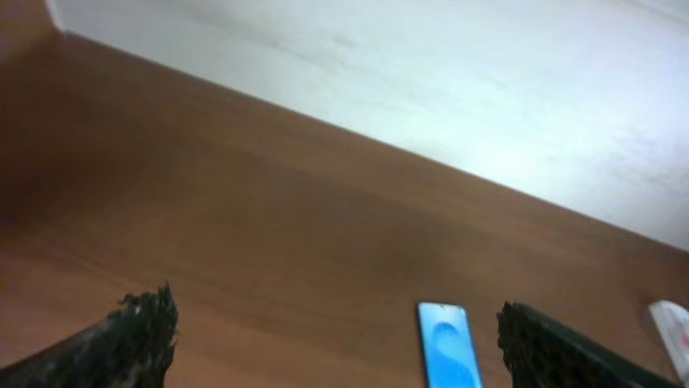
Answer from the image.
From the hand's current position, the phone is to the right.
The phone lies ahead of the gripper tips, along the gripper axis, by 27.4 cm.
